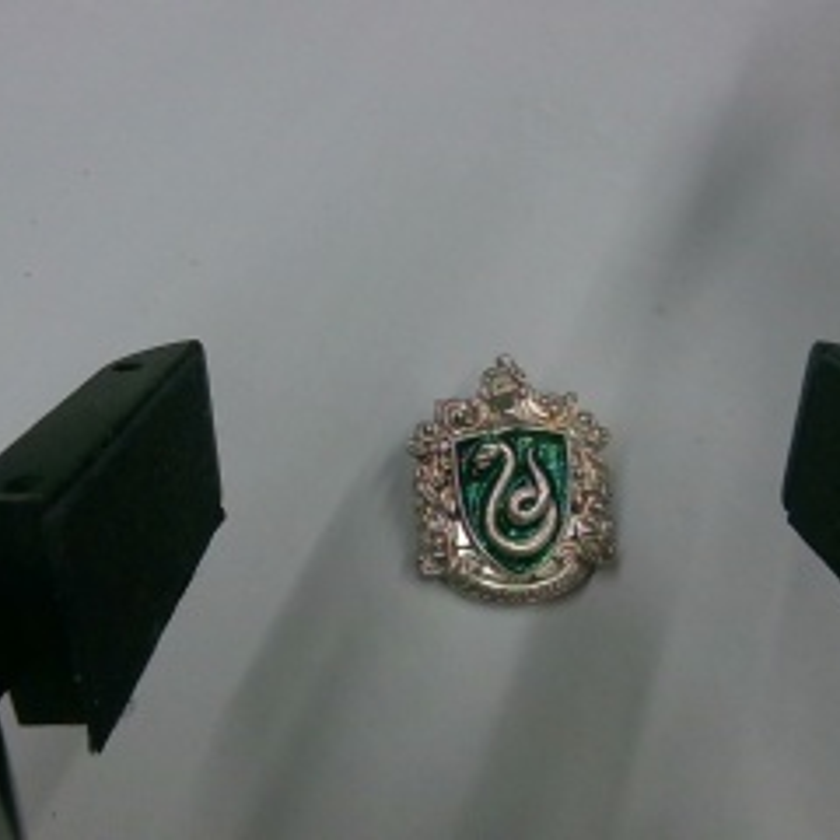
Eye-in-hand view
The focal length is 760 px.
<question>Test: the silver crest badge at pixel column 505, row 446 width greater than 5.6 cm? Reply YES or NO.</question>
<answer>NO</answer>
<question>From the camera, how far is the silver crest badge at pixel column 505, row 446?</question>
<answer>125 mm</answer>
